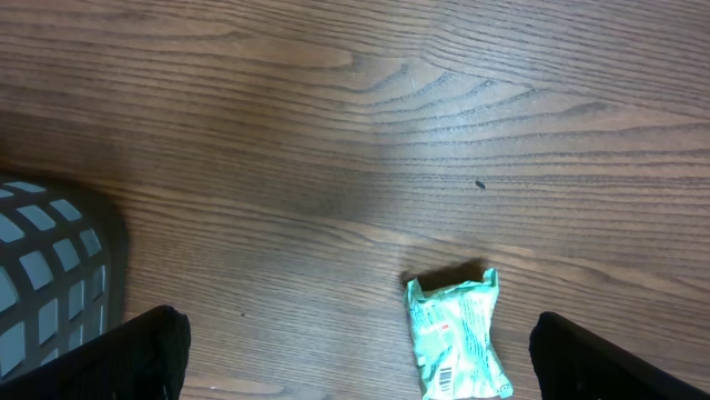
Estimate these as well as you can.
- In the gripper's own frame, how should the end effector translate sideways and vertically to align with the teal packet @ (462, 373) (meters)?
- Right by 0.084 m; down by 0.175 m.
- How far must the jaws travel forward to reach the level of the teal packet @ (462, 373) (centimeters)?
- ~12.4 cm.
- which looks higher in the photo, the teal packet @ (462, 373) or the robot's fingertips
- The robot's fingertips.
